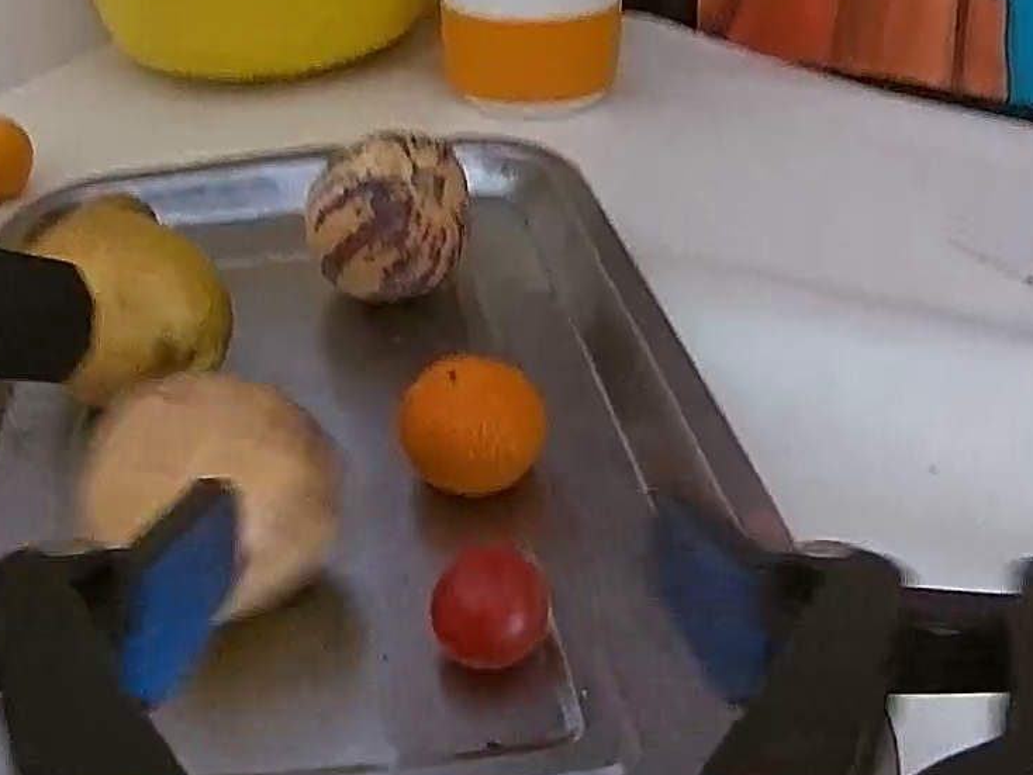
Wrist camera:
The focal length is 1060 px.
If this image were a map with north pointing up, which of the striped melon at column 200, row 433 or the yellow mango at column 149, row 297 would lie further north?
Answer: The yellow mango
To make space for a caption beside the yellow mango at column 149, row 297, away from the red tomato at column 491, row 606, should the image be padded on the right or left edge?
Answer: Left
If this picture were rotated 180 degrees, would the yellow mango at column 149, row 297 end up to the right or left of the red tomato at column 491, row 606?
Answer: Right
